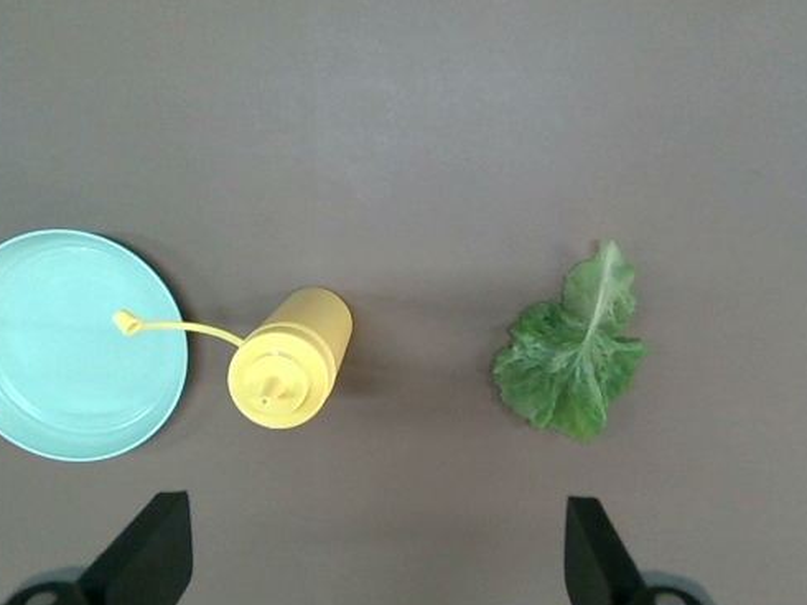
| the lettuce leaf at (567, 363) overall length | 159 millimetres |
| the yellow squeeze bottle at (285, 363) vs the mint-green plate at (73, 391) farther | the mint-green plate |
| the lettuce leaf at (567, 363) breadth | 105 millimetres |
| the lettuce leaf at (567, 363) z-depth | 533 millimetres |
